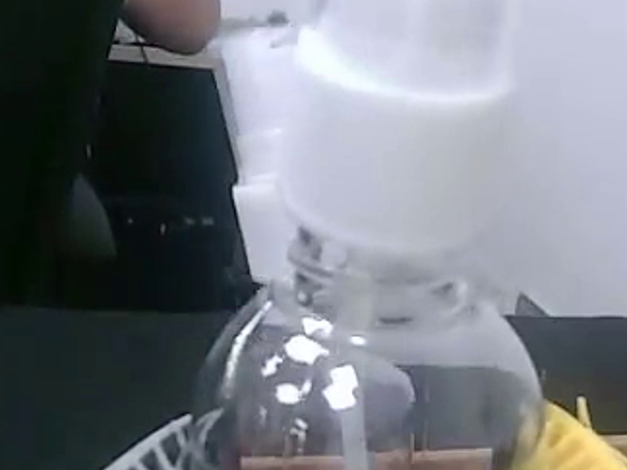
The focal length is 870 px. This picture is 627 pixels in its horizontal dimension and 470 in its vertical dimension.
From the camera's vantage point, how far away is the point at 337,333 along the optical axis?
0.100 meters

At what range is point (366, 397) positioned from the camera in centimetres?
9.7

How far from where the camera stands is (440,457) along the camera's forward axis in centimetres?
9.7

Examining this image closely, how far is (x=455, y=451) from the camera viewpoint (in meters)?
0.097

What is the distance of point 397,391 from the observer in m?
0.097

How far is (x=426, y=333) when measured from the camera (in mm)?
100

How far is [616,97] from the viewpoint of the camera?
1.047m

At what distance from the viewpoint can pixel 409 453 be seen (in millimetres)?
96

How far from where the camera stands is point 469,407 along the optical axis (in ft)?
0.325
